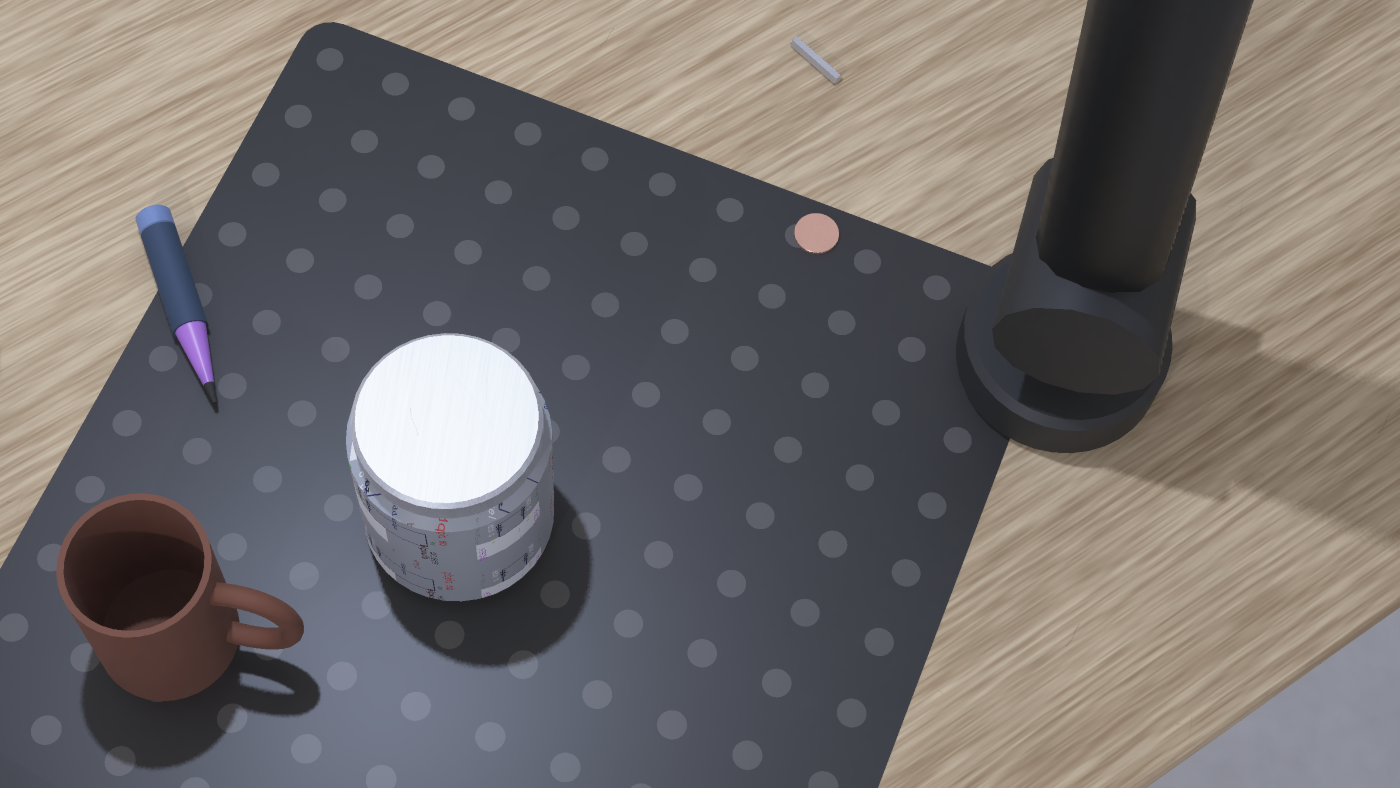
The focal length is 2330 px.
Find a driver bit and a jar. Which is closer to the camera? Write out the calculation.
Driver bit: pixel (815, 60), depth ~ 121.0 cm
Jar: pixel (452, 466), depth ~ 98.8 cm
Comparison: 98.8 < 121.0
Closer to the camera: jar
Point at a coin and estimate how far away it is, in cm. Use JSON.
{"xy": [816, 233], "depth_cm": 117.2}
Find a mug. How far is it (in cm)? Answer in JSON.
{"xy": [147, 584], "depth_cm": 107.7}
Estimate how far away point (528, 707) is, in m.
1.066
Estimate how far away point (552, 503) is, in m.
1.073
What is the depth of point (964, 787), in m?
1.060
